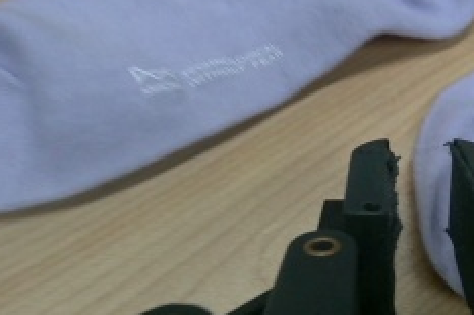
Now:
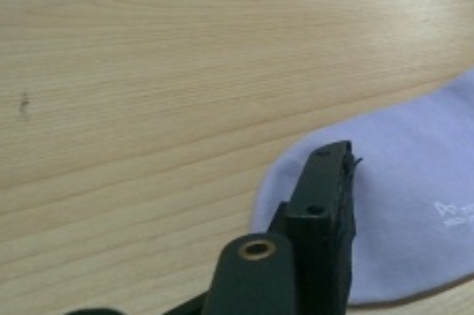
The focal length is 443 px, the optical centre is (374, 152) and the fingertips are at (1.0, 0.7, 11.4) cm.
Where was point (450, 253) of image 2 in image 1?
[149, 127]
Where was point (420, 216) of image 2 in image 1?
[104, 87]
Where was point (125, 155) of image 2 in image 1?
out of view
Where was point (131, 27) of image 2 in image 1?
out of view
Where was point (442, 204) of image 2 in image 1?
[142, 69]
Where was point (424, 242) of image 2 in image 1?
[109, 119]
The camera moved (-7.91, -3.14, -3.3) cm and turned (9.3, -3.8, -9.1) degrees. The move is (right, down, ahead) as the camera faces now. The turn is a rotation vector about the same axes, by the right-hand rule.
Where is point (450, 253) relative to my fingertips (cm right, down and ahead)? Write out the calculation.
Match in image 1: (149, 127)
Lens distortion: small
Corrected for the turn = (149, 127) rotated by (-9.3, 3.8, 9.1) degrees = (186, 167)
Disparity in x = 186 − 450 = -264 px
Pixels from centre = 186 − 374 = -188 px
Depth = (focal length × move right − pixels from centre × move ahead) ÷ disparity = (443 × (-7.91) − (-188) × (-3.3)) ÷ (-264) = (-3504.13 − 620.4) ÷ (-264) = -4124.53 ÷ (-264) = 15.6 cm
Right of the camera = (x − centre x) × depth ÷ focal length = (450 − 374) × 15.6 ÷ 443 = 2.7 cm
Down from the camera = (y − centre y) × depth ÷ focal length = (253 − 152) × 15.6 ÷ 443 = 3.6 cm
Offset = (right, down, depth) − fingertips = (2.7, 3.6, 15.6) − (1.0, 0.7, 11.4) = (1.7, 2.9, 4.2) cm
Is that point where the fingertips would close? no
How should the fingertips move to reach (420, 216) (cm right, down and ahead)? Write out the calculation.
Match in image 1: (104, 87)
Lens distortion: small
Corrected for the turn = (104, 87) rotated by (-9.3, 3.8, 9.1) degrees = (154, 123)
Disparity in x = 154 − 420 = -266 px
Pixels from centre = 154 − 374 = -220 px
Depth = (focal length × move right − pixels from centre × move ahead) ÷ disparity = (443 × (-7.91) − (-220) × (-3.3)) ÷ (-266) = (-3504.13 − 726) ÷ (-266) = -4230.13 ÷ (-266) = 15.9 cm
Right of the camera = (x − centre x) × depth ÷ focal length = (420 − 374) × 15.9 ÷ 443 = 1.7 cm
Down from the camera = (y − centre y) × depth ÷ focal length = (216 − 152) × 15.9 ÷ 443 = 2.3 cm
Offset = (right, down, depth) − fingertips = (1.7, 2.3, 15.9) − (1.0, 0.7, 11.4) = (0.7, 1.6, 4.5) cm
Is that point where the fingertips would close? no
